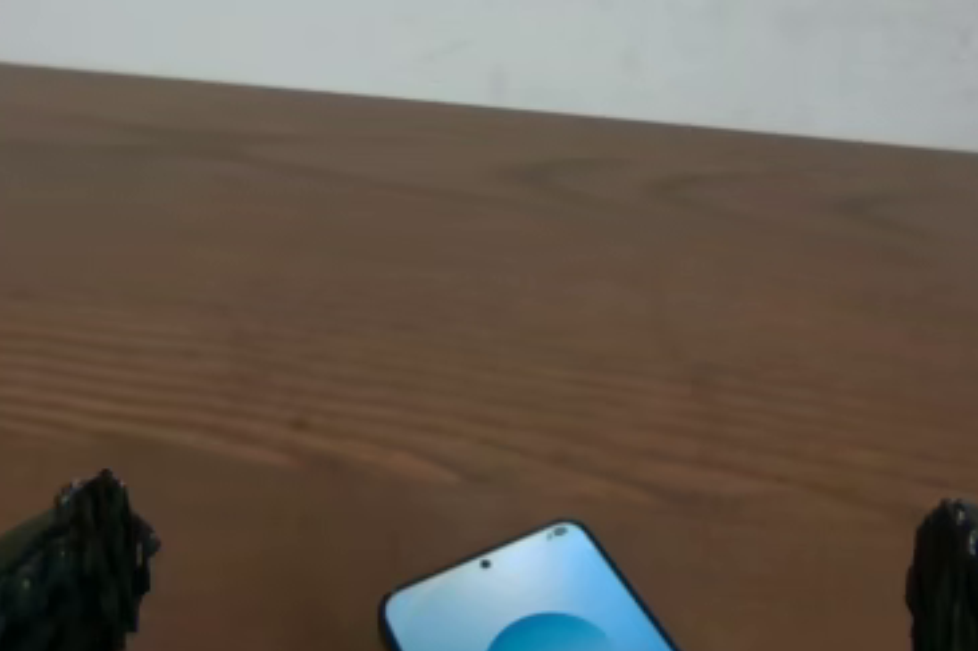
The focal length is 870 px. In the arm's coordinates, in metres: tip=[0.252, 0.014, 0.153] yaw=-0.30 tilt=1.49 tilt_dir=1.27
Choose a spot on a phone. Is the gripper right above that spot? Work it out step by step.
Phone: at (523, 633)
Where the gripper would land: below the image
Gap right in the image ≈ 0.011 m
Gap up in the image ≈ 0.099 m
Image right, in the arm's axes = (cos(yaw), sin(yaw)) = (cos(-0.30), sin(-0.30)) = (0.955, -0.296)
Image up, in the arm's axes = (-sin(yaw), cos(yaw)) = (0.296, 0.955)
Move = gap right × image right + gap up × image up = 0.011 × (0.955, -0.296) + 0.099 × (0.296, 0.955) = (0.040, 0.091) m
Goal = tip + move = (0.252, 0.014) + (0.040, 0.091) = (0.292, 0.105) m
Length of the move = √(0.040² + 0.091²) = 0.099 m
Lined up (within 0.02 m)? 0.099 ≥ 0.02, so no
